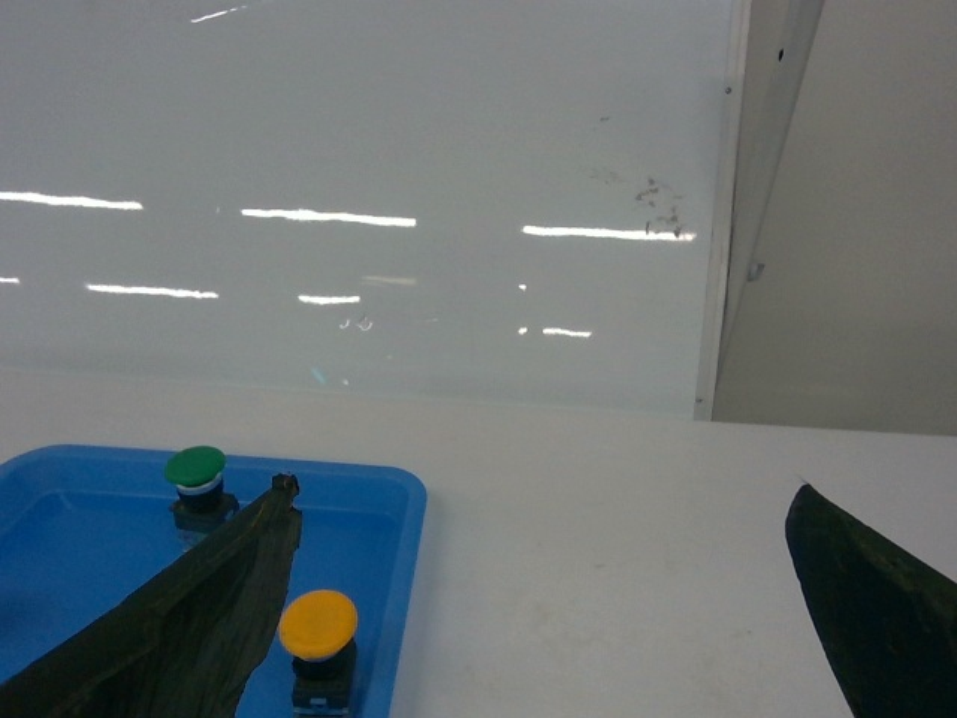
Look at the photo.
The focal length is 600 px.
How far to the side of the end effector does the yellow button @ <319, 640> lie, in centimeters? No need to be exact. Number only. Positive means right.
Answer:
-9
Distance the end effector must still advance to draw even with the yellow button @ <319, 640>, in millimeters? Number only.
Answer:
107
